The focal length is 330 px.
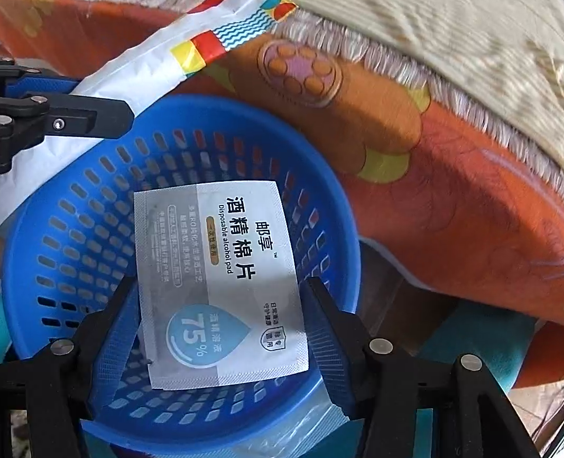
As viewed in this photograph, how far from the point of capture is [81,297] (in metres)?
0.265

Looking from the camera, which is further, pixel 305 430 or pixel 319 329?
pixel 305 430

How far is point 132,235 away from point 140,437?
0.814 feet

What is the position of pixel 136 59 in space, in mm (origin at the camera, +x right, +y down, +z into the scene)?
(-64, -77, 122)

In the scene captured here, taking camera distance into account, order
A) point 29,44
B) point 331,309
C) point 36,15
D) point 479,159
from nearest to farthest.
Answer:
point 331,309 < point 479,159 < point 36,15 < point 29,44

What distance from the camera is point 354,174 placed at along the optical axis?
219 mm

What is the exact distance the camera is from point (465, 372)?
0.226 ft

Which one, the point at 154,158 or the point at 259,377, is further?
the point at 154,158

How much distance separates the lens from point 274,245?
0.400 ft

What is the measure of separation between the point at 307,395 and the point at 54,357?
139 mm

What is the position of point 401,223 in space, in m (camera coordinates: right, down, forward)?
(0.093, -0.003, 0.240)

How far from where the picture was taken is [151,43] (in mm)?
124

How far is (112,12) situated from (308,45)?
16.3 cm

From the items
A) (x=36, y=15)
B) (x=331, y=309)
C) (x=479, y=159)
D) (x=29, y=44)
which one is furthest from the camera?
(x=29, y=44)

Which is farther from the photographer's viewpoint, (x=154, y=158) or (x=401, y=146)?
(x=154, y=158)

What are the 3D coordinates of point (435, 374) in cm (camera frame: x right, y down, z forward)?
(4.3, 3.9, 7.5)

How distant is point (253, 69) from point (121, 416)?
24.1cm

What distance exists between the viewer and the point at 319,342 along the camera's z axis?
0.100m

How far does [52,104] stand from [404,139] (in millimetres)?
173

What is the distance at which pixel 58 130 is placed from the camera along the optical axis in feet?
0.324

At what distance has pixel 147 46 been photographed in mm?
123

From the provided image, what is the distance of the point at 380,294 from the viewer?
1.428ft
